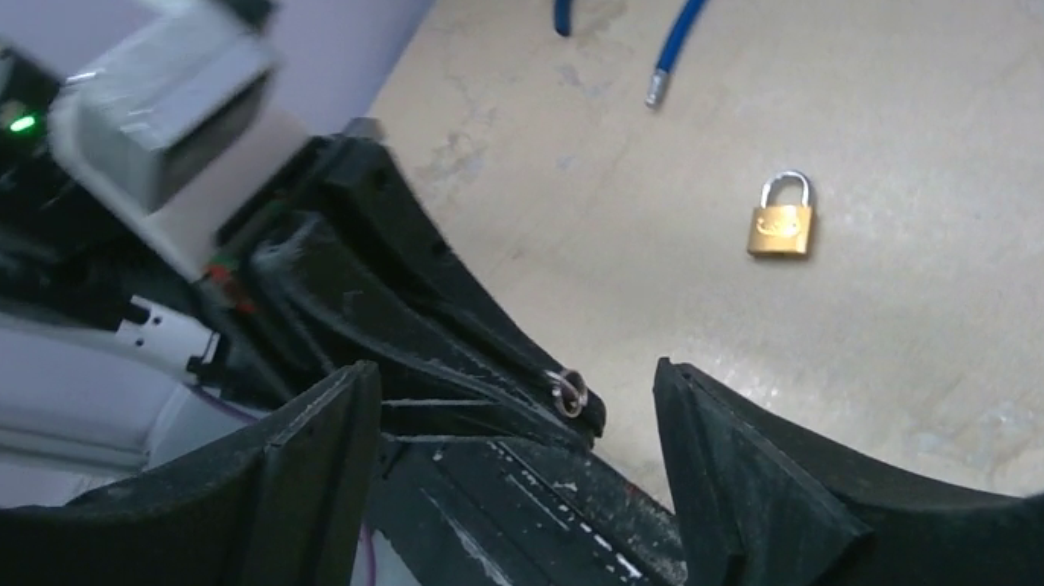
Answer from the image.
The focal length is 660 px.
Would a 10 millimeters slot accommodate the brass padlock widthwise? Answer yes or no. No.
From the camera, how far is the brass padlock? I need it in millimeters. Roughly 405 millimeters.
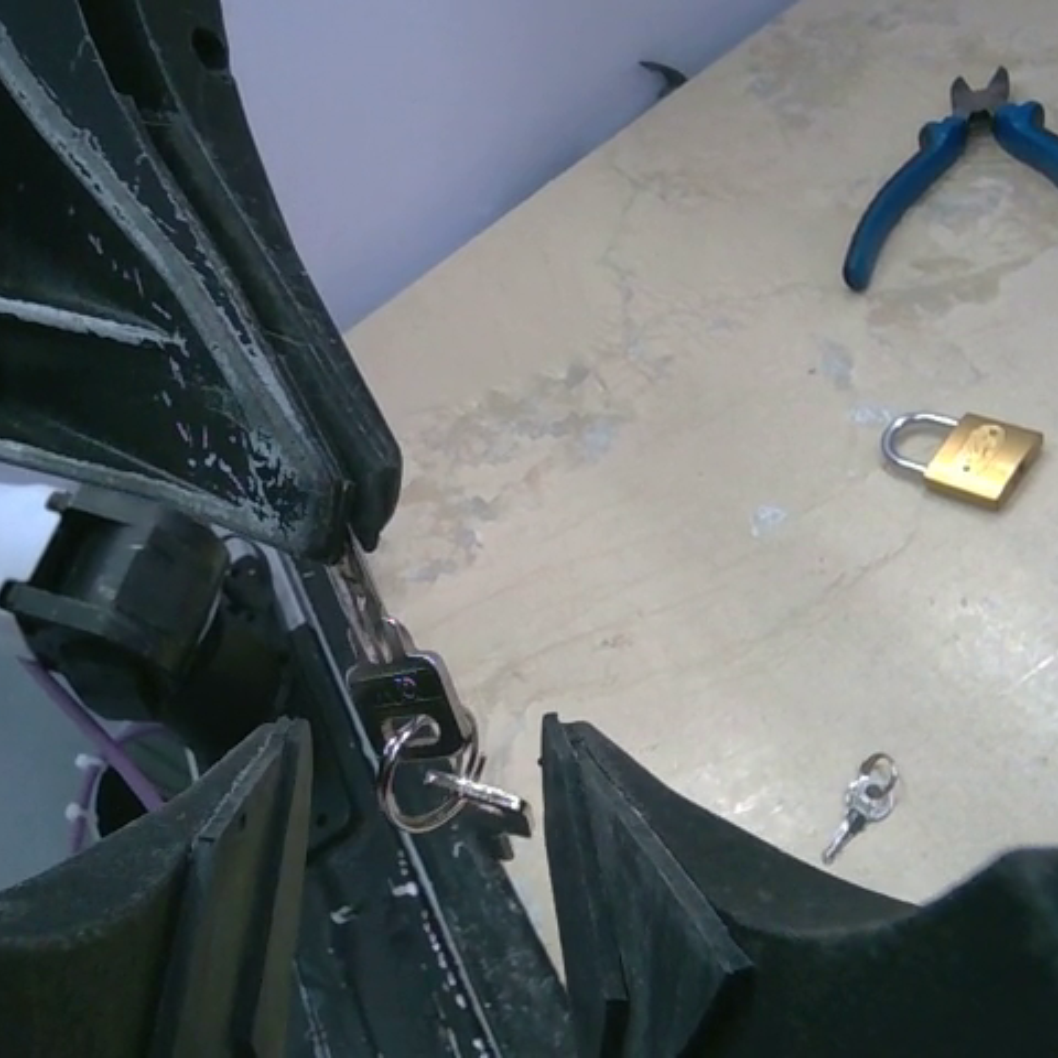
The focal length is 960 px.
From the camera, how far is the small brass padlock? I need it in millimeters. Roughly 385 millimeters.
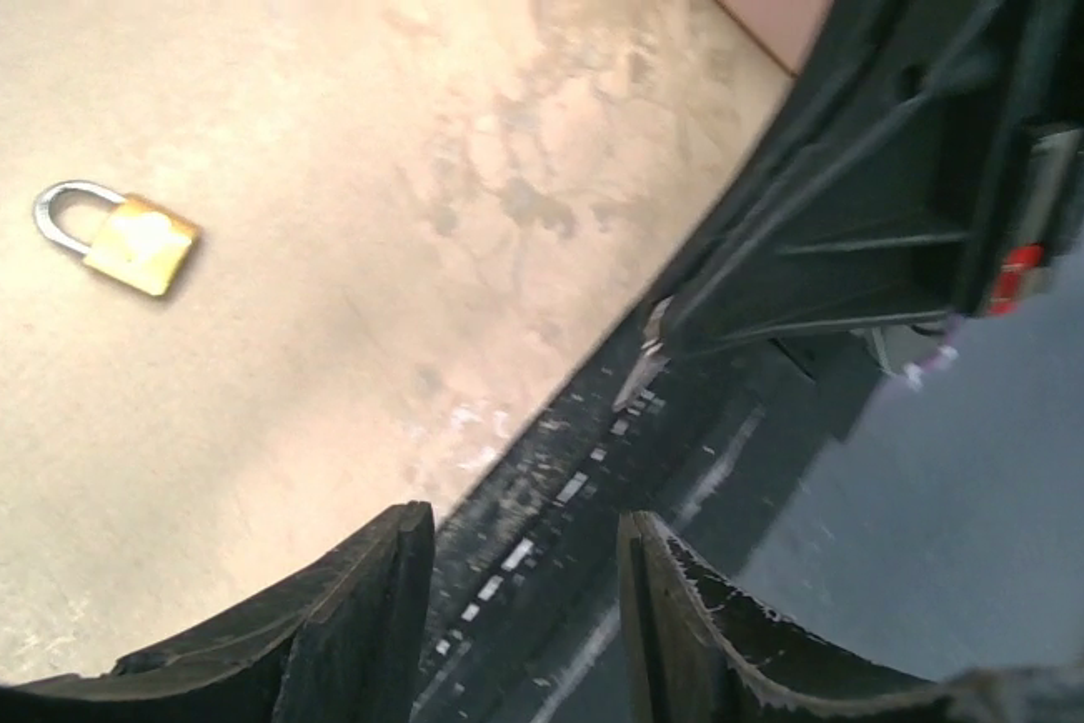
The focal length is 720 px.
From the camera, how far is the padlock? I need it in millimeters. Roughly 310 millimeters.
